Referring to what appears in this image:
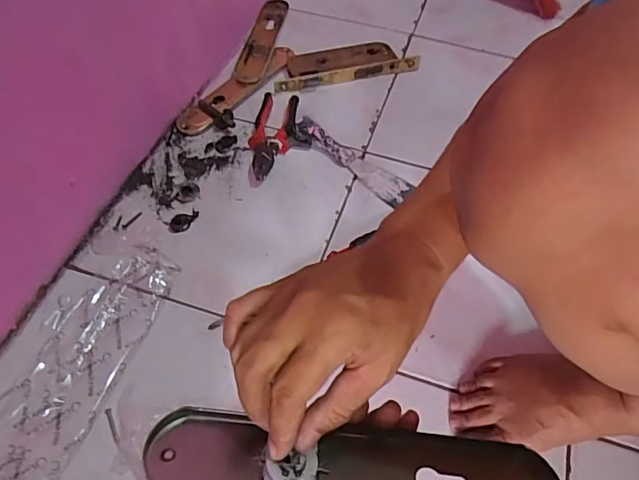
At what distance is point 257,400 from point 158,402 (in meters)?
0.271

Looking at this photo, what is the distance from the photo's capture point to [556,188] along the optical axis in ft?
0.597

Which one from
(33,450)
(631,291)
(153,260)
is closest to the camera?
(631,291)

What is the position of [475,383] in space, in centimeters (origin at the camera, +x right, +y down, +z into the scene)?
(15.9, 14.7, 51.4)

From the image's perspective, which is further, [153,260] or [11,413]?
[153,260]

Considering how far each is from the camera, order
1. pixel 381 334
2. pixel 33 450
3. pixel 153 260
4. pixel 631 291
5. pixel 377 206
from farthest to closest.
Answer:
1. pixel 377 206
2. pixel 153 260
3. pixel 33 450
4. pixel 381 334
5. pixel 631 291

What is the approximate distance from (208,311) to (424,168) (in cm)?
35.4

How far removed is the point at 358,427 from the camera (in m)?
0.316

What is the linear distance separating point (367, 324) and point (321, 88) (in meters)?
0.593

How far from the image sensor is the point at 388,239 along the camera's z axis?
1.044 ft

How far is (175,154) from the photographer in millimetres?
709

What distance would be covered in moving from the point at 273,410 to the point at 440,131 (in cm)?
56.8

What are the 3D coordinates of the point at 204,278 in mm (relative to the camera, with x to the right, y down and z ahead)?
(-135, 45, 593)

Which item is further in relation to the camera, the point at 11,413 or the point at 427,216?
the point at 11,413

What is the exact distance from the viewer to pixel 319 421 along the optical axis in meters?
0.284

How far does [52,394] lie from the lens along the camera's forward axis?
487 millimetres

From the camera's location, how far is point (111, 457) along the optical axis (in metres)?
0.472

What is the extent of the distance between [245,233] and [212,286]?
83 millimetres

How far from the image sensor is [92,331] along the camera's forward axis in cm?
52.8

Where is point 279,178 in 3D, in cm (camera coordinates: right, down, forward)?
(-5.4, -8.3, 68.9)

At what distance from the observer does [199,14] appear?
0.767 m

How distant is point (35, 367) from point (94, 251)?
6.16 inches

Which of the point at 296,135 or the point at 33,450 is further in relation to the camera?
the point at 296,135
